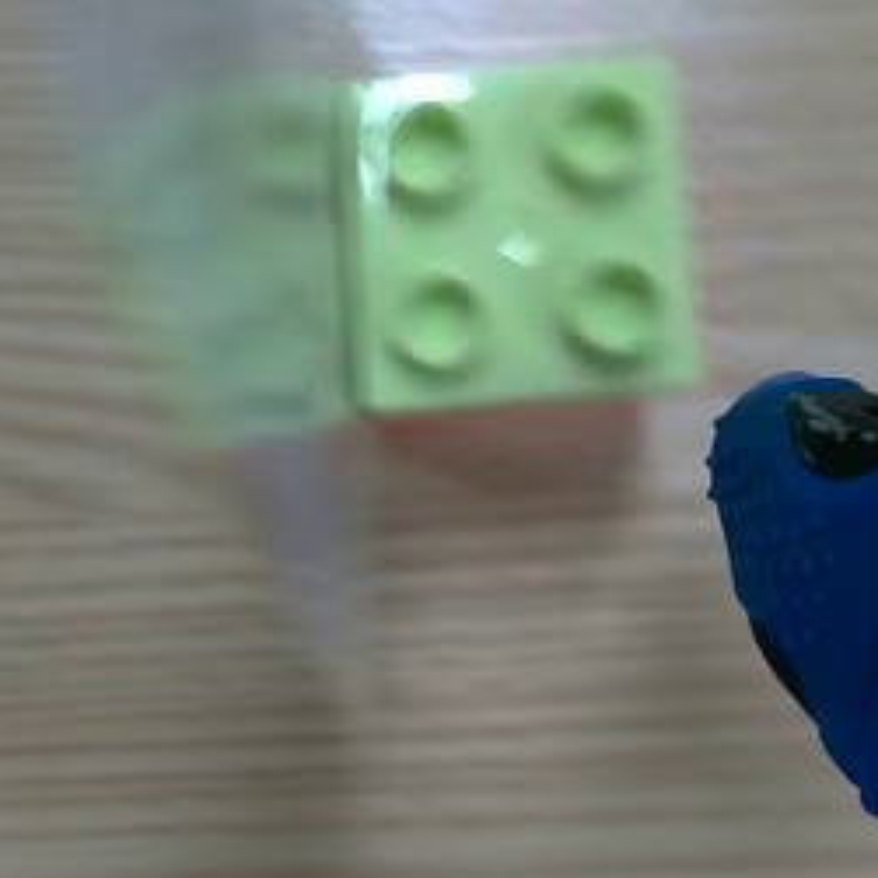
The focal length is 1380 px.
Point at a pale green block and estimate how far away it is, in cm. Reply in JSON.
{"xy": [515, 197], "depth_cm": 13.7}
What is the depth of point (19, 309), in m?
0.182
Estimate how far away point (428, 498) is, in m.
0.175
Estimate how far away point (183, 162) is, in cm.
18.2
